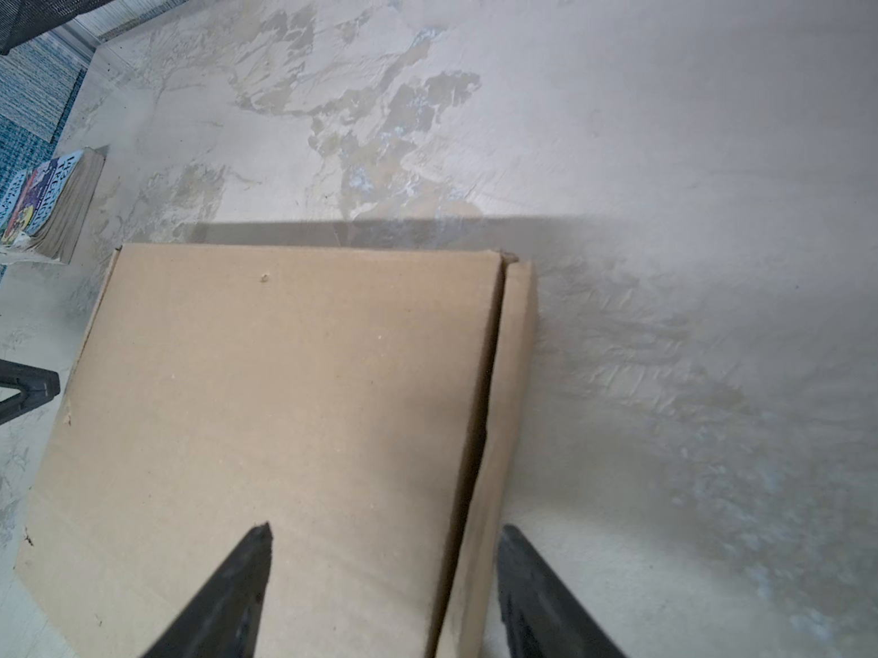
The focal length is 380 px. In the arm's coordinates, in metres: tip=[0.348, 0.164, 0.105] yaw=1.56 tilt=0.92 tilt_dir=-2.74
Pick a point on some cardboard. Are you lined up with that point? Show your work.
Cardboard: pixel (284, 387)
Spot straight below the gripper: (433, 534)
Error right in the image ≈ -0.066 m
Error up in the image ≈ 0.053 m
Image right, in the arm's axes = (cos(yaw), sin(yaw)) = (cos(1.56), sin(1.56)) = (0.011, 1.000)
Image up, in the arm's axes = (-sin(yaw), cos(yaw)) = (-1.000, 0.011)
Move = error right × image right + error up × image up = -0.066 × (0.011, 1.000) + 0.053 × (-1.000, 0.011) = (-0.054, -0.065) m
Goal = tip + move = (0.348, 0.164) + (-0.054, -0.065) = (0.294, 0.099) m
Length of the move = √((-0.054)² + (-0.065)²) = 0.085 m
Lined up (within 0.02 m)? 0.085 ≥ 0.02, so no
